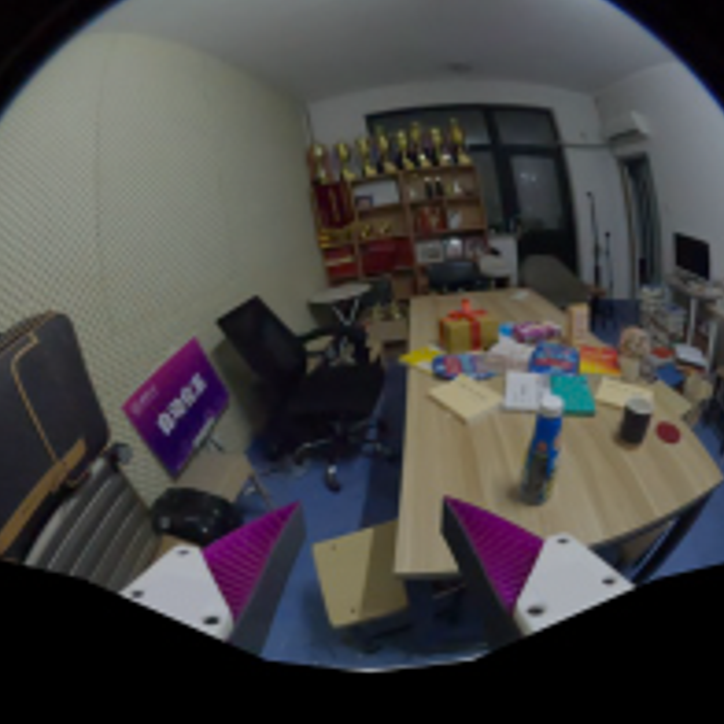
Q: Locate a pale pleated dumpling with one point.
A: This image doesn't seem to have a pale pleated dumpling in it.
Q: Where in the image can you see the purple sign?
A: (179, 408)
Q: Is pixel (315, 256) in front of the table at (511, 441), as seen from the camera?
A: No
